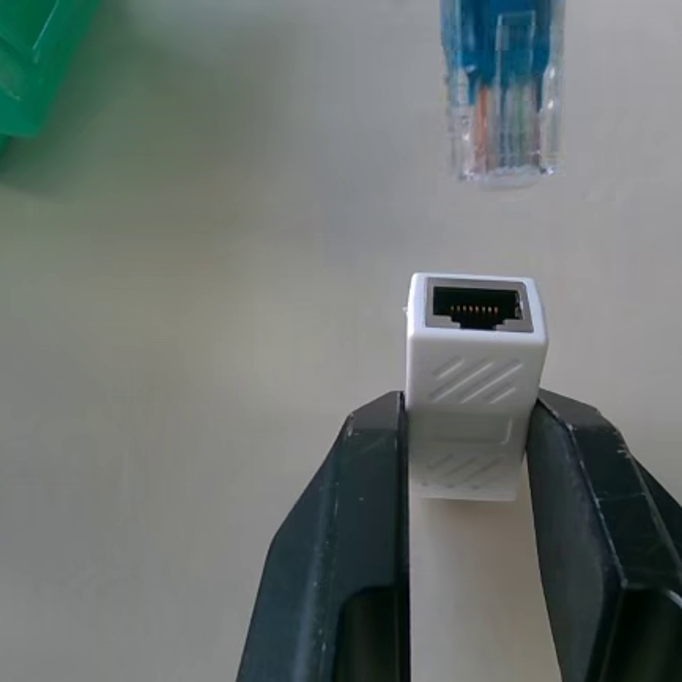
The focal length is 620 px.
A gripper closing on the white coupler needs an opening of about 2 centimeters.
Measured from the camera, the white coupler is 9 centimeters away.
